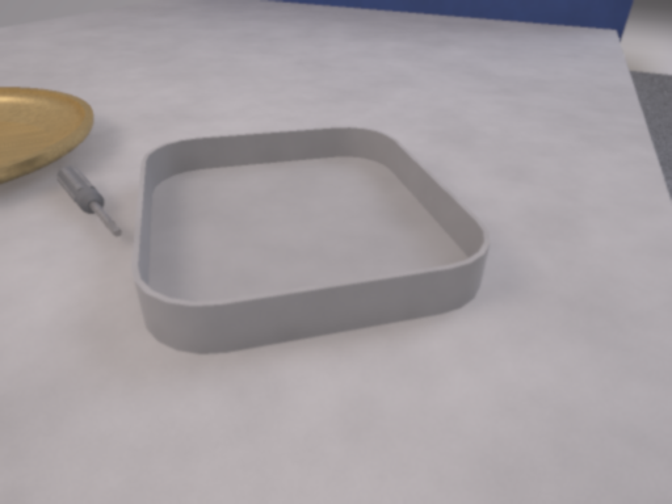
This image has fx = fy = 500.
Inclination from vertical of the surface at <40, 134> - 89 degrees
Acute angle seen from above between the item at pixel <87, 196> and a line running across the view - 51 degrees
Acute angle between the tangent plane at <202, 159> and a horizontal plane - 90 degrees
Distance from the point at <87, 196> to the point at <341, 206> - 13.1 cm
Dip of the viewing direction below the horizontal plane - 34 degrees
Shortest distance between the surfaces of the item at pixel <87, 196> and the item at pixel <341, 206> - 1.0 cm
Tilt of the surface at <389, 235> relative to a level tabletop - 0 degrees
